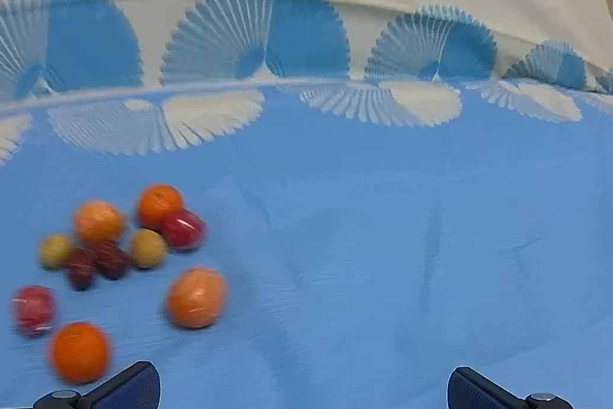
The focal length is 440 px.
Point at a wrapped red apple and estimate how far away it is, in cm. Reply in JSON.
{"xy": [34, 310], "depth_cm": 24.2}
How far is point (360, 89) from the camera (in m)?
0.592
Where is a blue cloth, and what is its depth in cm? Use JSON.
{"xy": [427, 252], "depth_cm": 33.2}
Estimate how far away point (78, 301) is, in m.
0.271
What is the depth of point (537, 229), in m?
0.372
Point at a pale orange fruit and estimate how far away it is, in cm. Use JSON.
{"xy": [197, 298], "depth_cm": 25.6}
